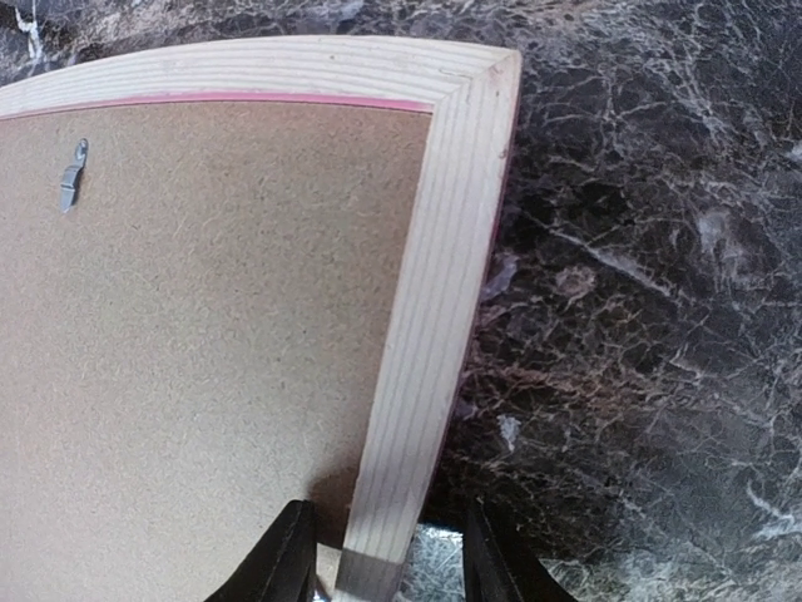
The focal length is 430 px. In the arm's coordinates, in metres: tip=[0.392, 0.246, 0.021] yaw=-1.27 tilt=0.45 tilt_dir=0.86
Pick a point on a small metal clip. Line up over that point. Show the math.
Small metal clip: at (70, 178)
Where the gripper would land: (391, 519)
Error right in the picture ≈ -0.112 m
Error up in the picture ≈ 0.092 m
Picture right, in the arm's axes = (cos(yaw), sin(yaw)) = (cos(-1.27), sin(-1.27)) = (0.296, -0.955)
Picture up, in the arm's axes = (-sin(yaw), cos(yaw)) = (0.955, 0.296)
Move = error right * picture right + error up * picture up = -0.112 * (0.296, -0.955) + 0.092 * (0.955, 0.296) = (0.055, 0.134) m
Target = tip + move = (0.392, 0.246) + (0.055, 0.134) = (0.447, 0.380) m
Distance to move = sqrt(0.055^2 + 0.134^2) = 0.145 m
Lined up to begin with (within 0.02 m)? 0.145 >= 0.02, so no
